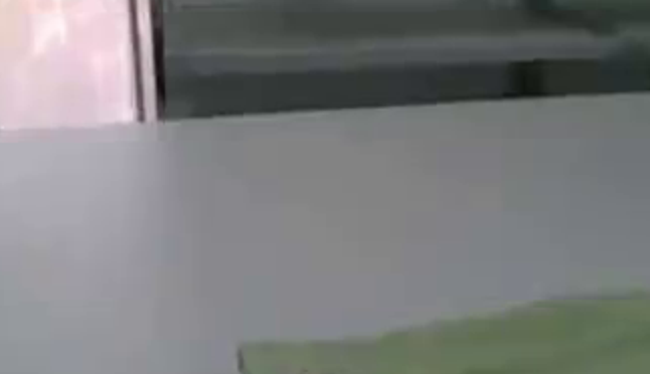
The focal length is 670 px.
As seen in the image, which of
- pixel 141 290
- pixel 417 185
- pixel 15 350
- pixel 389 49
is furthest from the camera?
pixel 389 49

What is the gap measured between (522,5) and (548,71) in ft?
0.573

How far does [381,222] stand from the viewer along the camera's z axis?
1.363ft

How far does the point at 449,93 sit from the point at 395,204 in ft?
4.202

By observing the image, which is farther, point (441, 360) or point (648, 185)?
point (648, 185)

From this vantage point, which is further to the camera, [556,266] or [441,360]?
[556,266]

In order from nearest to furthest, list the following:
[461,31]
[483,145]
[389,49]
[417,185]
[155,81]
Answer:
[417,185]
[483,145]
[155,81]
[389,49]
[461,31]

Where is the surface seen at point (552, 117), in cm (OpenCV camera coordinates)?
(21.0, -6.3, 63.9)

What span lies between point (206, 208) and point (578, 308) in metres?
0.225

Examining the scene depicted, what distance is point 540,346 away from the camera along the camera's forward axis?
299 millimetres

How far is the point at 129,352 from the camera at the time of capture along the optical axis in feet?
0.930

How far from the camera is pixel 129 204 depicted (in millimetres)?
423

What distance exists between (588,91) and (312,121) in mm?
1108

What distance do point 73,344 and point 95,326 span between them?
0.62 inches

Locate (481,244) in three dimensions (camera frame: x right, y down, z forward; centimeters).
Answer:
(9.1, 3.4, 39.6)

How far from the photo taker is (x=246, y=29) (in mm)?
1277

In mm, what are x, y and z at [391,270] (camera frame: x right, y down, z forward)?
(36, 46, 363)

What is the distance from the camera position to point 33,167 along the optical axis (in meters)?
0.473

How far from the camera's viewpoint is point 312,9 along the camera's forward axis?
4.835 ft

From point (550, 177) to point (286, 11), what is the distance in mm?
1041

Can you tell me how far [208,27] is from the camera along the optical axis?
1280 mm

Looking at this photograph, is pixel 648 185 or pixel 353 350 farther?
pixel 648 185

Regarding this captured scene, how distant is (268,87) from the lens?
152.1 centimetres
